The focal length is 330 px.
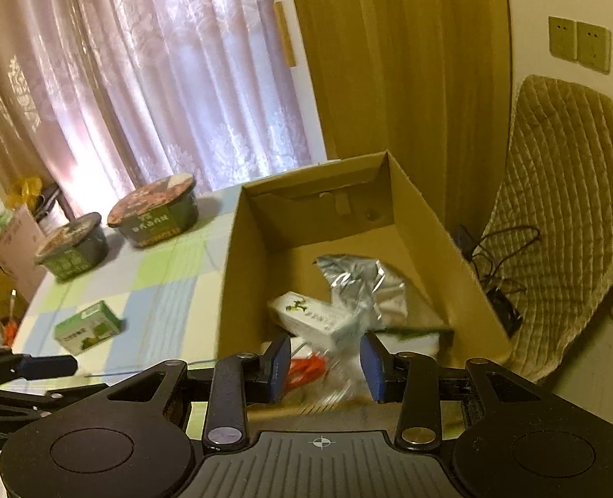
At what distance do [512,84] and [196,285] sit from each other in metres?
0.86

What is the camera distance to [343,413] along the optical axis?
195 millimetres

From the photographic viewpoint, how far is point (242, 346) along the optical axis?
0.978ft

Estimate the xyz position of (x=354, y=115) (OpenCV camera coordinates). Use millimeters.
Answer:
(104, -295, 683)

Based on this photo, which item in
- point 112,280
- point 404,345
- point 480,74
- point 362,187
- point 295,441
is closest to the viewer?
point 295,441

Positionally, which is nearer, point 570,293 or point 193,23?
point 570,293

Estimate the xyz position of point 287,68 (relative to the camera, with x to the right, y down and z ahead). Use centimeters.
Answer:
(-9.4, -80.8, 132.5)

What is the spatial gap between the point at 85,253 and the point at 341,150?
622mm

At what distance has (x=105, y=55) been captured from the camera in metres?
1.12

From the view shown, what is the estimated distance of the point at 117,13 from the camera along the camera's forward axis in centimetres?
101.4

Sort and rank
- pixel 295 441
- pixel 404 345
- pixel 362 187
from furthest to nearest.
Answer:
pixel 362 187
pixel 404 345
pixel 295 441

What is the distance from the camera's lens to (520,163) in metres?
0.63

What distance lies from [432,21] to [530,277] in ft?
2.07

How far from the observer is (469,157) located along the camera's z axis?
2.548 ft

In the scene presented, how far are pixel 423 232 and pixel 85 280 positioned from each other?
678 mm

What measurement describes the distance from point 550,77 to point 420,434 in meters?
0.79

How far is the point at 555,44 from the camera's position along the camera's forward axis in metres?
0.44

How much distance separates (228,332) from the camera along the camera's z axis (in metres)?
0.28

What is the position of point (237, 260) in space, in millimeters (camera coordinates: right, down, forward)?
(-76, 12, 362)

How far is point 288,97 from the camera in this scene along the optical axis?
1416 millimetres

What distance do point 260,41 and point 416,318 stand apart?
1381 mm

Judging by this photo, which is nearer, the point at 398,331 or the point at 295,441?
the point at 295,441

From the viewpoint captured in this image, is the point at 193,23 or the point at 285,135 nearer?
the point at 193,23
